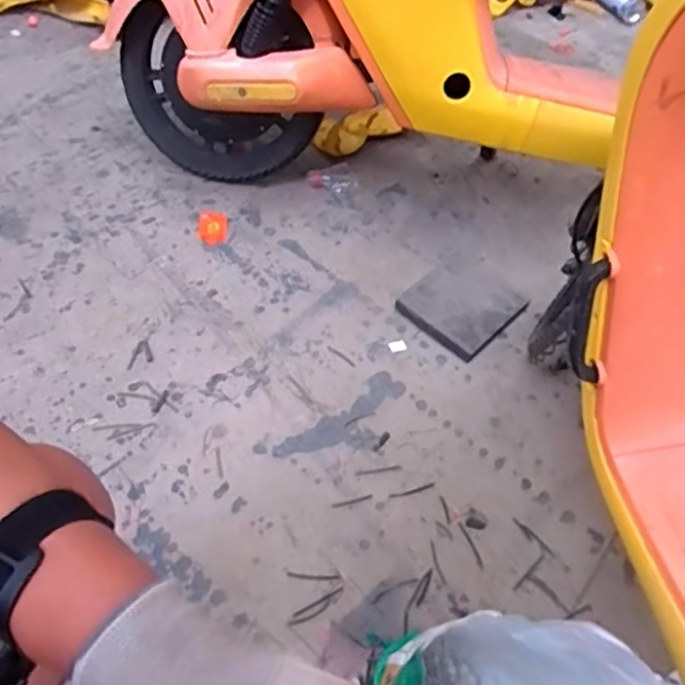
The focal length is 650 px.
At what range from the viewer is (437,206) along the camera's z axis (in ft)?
4.349

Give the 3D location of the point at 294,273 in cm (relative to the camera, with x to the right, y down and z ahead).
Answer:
(-8.9, -12.5, 117.1)

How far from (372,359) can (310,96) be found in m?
0.445

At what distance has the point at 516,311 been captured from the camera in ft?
3.751

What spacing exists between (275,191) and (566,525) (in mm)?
805

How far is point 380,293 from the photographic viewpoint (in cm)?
114.9

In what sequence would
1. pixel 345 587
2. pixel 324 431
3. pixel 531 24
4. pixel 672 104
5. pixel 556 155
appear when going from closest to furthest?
pixel 672 104 → pixel 345 587 → pixel 324 431 → pixel 556 155 → pixel 531 24

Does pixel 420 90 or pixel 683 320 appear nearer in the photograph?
pixel 683 320

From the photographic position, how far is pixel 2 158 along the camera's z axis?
1.287 metres

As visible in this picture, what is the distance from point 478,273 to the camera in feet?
3.918

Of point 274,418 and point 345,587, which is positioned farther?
point 274,418

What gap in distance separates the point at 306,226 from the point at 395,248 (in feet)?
0.579

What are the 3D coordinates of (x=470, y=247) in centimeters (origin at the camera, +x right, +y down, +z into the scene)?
(23.5, -17.8, 124.3)

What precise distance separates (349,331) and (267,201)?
35.8 cm

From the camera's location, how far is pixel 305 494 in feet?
2.963

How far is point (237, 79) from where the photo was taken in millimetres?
1077

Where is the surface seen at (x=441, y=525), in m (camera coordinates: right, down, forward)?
(0.133, 0.250, 0.905)

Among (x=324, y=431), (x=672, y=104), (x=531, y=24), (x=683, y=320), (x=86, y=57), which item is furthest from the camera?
(x=531, y=24)

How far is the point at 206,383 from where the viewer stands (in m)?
1.000

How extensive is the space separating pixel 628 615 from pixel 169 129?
1130 millimetres

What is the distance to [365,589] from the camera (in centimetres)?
83.7

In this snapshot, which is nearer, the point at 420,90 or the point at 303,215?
the point at 420,90

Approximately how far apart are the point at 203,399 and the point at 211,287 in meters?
0.231
